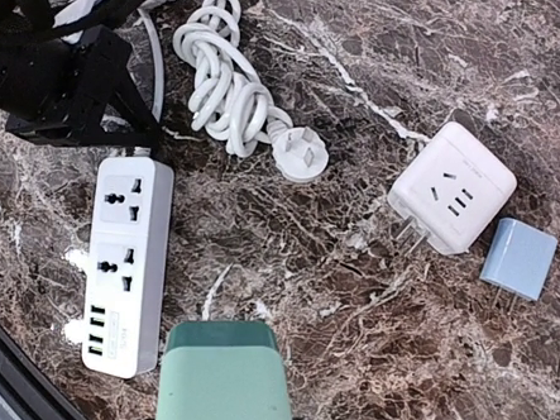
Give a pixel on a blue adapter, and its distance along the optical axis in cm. <518, 258>, 24.9 cm
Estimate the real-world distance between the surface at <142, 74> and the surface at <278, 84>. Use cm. roughly 11.7 cm
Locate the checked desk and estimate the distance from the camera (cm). I can't spot any checked desk.
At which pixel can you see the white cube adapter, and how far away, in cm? <451, 186>, 23.2 cm
